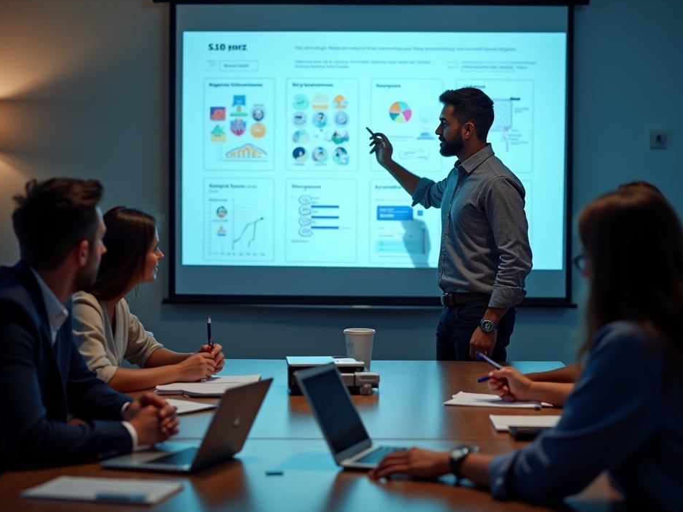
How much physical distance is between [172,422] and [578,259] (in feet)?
2.90

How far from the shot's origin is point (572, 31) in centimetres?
429

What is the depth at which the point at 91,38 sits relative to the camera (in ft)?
14.5

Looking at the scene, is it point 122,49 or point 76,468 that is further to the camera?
point 122,49

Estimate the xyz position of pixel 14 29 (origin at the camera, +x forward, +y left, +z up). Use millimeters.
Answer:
(4435, 1757, 1216)

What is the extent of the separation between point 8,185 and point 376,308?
2.09m

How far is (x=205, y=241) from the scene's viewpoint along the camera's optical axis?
4411 millimetres

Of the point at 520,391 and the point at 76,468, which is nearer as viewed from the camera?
the point at 76,468

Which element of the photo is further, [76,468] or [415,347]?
[415,347]

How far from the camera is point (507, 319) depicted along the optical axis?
332 cm

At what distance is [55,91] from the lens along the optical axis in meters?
4.44

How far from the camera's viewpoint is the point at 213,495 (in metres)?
1.41

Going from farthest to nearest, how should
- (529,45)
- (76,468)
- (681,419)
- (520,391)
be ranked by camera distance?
(529,45), (520,391), (76,468), (681,419)

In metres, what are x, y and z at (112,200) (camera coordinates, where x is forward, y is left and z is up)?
(4.44, 1.23, 0.30)

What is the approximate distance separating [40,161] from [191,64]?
0.97 m

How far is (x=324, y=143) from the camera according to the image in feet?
14.4

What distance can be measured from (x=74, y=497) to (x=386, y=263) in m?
3.12

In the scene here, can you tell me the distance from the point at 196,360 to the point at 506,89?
258 cm

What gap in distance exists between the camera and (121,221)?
245 centimetres

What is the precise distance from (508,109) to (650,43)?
82cm

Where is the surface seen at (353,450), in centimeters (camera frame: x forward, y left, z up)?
(165, -2, -39)

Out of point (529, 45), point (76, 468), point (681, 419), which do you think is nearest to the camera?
point (681, 419)

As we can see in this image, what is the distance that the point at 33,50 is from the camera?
4435 mm
